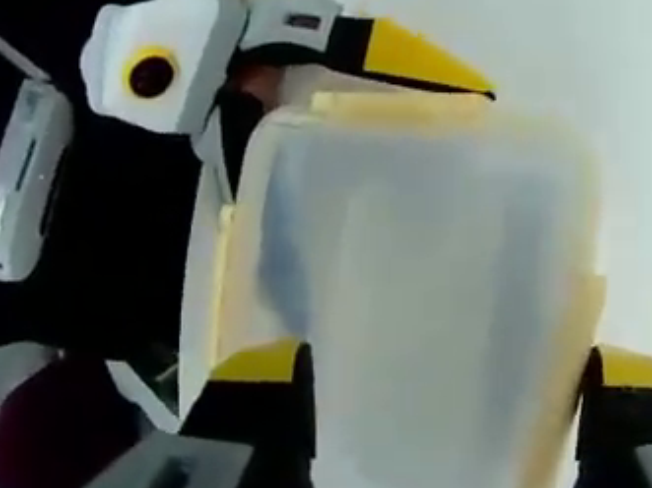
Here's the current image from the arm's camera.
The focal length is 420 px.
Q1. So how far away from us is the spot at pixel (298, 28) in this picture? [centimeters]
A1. 17.4cm

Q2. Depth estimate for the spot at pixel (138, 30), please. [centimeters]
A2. 17.2cm

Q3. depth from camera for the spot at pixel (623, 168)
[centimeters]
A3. 14.6cm

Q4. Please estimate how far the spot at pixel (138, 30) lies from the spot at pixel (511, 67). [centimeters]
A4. 19.1cm

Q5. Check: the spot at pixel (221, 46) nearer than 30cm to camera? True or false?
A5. true

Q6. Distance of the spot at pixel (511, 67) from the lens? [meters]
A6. 0.180m

